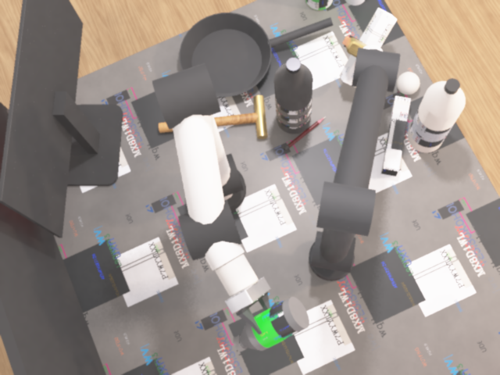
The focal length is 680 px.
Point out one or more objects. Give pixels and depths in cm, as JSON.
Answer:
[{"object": "bottle", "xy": [293, 96], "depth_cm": 151.8}]

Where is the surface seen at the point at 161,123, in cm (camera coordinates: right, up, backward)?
(-22.7, 16.5, -175.3)

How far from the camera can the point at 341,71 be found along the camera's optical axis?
5.611 ft

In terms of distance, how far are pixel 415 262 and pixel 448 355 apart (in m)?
0.226

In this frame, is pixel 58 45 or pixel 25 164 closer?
pixel 25 164

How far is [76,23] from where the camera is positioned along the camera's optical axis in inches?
65.20

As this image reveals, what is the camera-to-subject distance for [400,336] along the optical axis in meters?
1.593

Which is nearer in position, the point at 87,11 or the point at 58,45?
the point at 58,45

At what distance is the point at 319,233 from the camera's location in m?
1.547

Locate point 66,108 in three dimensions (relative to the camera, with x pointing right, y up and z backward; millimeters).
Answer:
(-405, 174, -1506)

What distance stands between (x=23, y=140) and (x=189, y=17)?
144.9 centimetres

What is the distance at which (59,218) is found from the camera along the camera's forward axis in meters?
1.546

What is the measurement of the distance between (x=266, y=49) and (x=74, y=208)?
639 mm

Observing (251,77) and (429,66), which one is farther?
(429,66)

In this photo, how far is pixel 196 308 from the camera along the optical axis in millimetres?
1640

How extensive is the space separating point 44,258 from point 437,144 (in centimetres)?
95.8

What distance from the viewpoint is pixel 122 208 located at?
1.720 meters

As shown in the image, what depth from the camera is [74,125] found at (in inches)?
61.62
